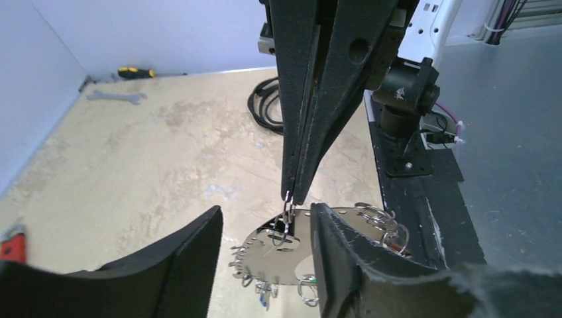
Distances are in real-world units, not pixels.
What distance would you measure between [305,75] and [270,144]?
0.42m

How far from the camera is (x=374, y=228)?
0.16 metres

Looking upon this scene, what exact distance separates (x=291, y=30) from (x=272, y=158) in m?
0.41

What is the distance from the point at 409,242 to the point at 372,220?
274 millimetres

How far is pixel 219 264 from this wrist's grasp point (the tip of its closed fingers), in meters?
0.30

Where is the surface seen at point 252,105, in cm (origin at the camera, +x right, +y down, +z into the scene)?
(-6.8, -11.7, 59.6)

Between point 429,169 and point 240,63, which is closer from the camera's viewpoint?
point 429,169

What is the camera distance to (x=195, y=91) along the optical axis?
67.4cm

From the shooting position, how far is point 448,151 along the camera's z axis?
467 millimetres

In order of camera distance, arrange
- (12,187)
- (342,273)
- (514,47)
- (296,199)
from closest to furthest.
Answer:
(342,273) → (296,199) → (12,187) → (514,47)

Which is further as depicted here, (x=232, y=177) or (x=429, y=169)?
(x=232, y=177)

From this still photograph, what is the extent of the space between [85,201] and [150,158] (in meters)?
0.13

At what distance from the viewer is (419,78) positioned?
37.9cm

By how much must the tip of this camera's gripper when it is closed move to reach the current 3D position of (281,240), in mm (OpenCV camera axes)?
(6, 22, 20)

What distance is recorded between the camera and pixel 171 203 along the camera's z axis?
0.48m

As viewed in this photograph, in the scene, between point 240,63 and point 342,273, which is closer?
point 342,273

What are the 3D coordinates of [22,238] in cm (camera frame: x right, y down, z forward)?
(-43.8, 12.9, 47.1)

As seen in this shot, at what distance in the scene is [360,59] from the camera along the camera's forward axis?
0.11 m

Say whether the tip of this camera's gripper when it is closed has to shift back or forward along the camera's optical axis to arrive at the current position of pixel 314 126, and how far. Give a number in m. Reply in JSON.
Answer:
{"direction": "back", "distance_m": 0.021}

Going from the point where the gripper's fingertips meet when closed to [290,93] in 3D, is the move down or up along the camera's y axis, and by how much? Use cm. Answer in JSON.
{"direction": "up", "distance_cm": 5.4}

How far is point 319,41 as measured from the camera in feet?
0.37

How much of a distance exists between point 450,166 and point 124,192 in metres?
0.56

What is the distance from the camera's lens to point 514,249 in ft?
1.19

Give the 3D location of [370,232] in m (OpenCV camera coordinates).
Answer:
(0.048, 0.040, 0.160)

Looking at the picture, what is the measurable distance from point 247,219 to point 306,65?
361 mm

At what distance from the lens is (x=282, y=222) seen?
0.513ft

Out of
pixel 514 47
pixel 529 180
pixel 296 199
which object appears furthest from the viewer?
pixel 514 47
